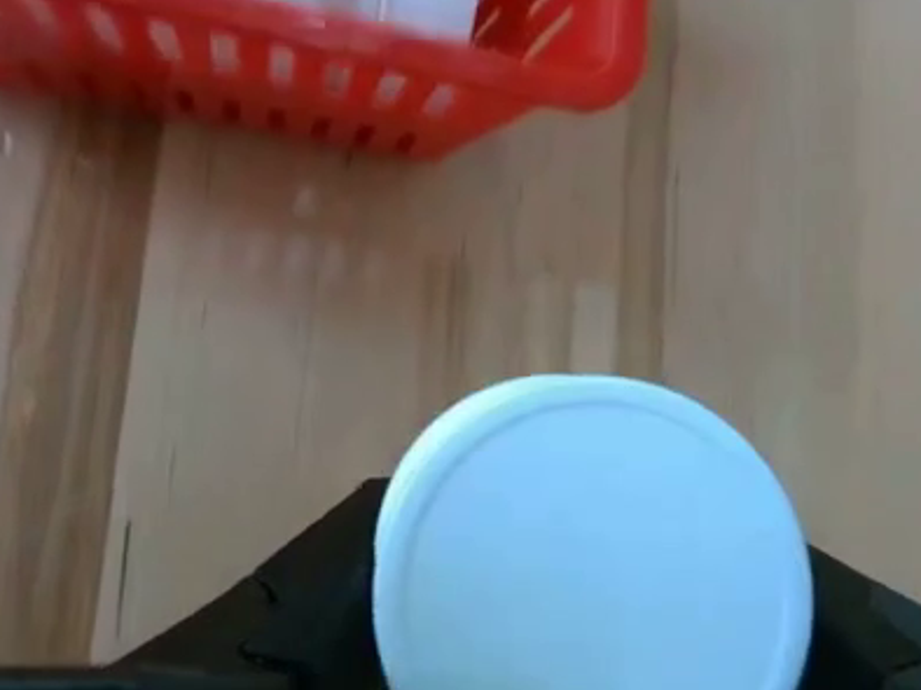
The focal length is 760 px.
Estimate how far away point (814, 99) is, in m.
0.172
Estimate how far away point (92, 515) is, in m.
0.122
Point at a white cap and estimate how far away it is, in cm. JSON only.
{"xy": [592, 595], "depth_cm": 6.3}
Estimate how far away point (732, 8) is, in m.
0.168
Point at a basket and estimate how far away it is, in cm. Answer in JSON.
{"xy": [164, 45], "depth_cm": 10.0}
